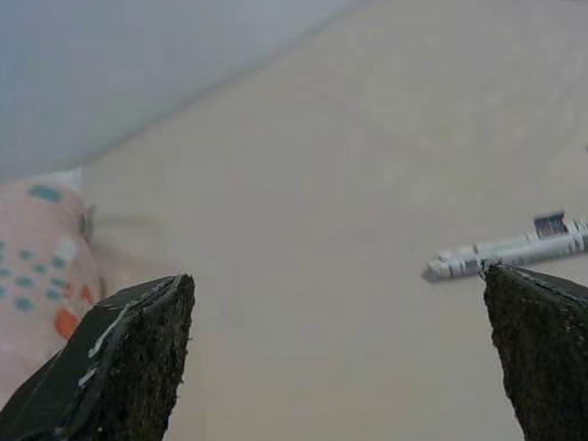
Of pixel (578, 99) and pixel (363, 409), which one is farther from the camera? Pixel (578, 99).
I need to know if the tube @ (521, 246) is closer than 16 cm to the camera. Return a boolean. False
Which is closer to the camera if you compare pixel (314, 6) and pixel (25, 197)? Pixel (25, 197).
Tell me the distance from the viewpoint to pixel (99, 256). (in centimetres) ~62.9 cm.
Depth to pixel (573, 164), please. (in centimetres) ~45.0 cm.
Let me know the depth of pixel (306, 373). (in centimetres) ~38.5 cm.
